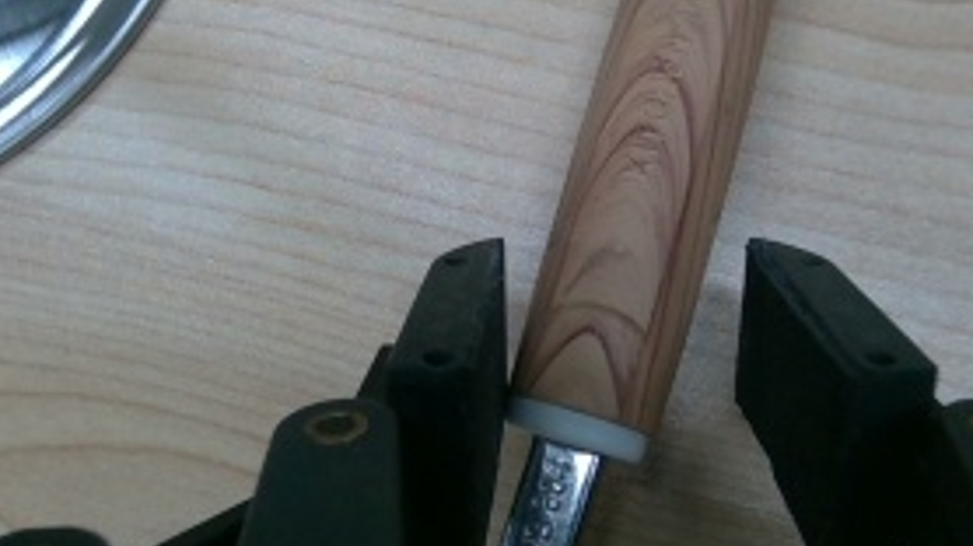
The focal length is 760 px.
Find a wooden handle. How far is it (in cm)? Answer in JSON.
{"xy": [673, 85], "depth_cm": 10.9}
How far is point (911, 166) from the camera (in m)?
0.121
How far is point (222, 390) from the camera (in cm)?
12.1
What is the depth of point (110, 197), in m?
0.128
